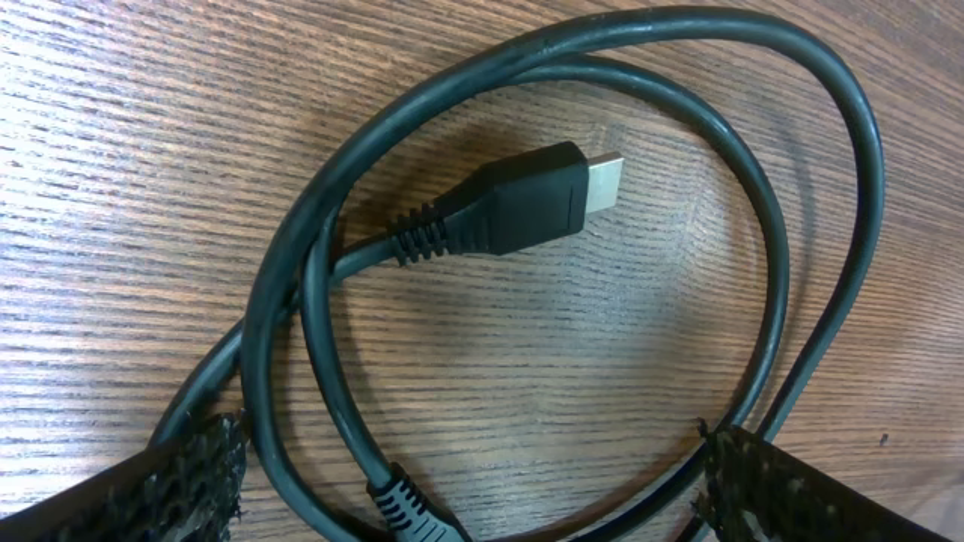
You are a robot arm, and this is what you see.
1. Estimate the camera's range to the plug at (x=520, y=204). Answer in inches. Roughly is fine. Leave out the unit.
4
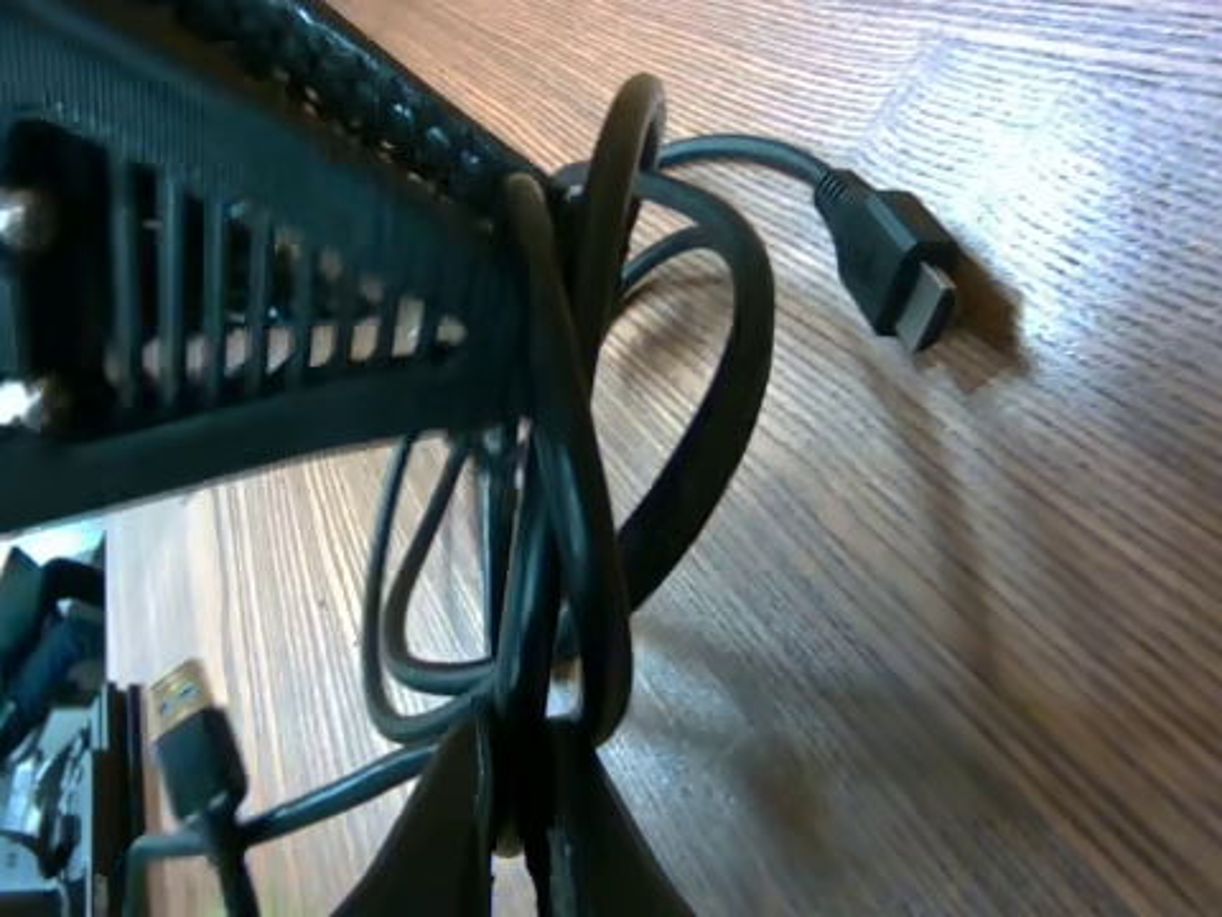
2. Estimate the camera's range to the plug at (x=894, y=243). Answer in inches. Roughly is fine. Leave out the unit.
6
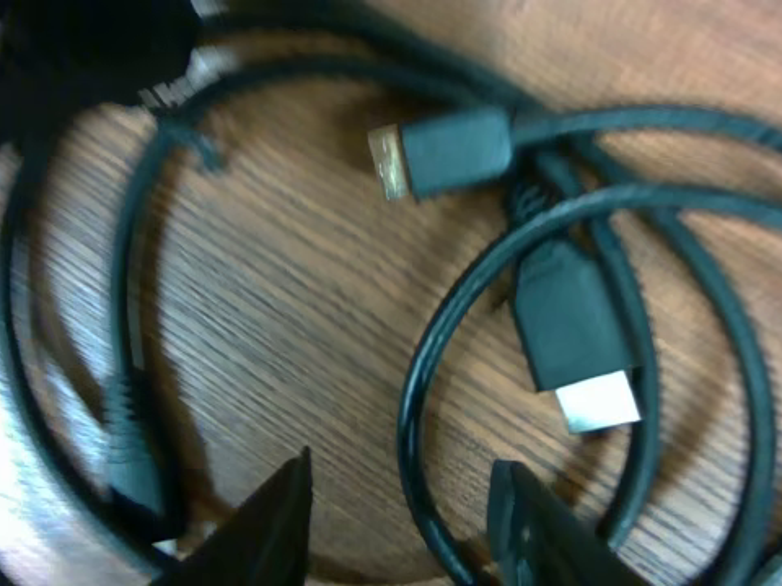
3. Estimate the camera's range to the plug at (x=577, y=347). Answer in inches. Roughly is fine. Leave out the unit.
4
